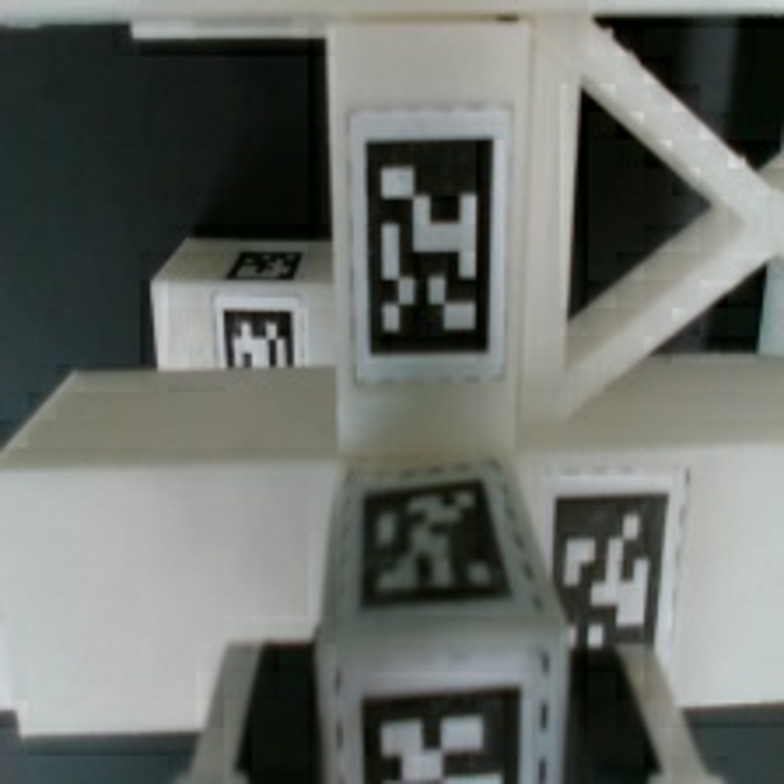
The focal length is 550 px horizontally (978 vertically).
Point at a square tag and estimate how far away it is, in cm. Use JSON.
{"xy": [428, 190], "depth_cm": 8.6}
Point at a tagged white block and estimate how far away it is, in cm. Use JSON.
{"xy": [442, 638], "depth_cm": 6.2}
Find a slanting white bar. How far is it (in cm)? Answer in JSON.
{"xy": [715, 250], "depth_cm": 9.7}
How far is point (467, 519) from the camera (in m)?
0.07
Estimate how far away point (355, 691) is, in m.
0.06
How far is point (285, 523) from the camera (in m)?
0.09
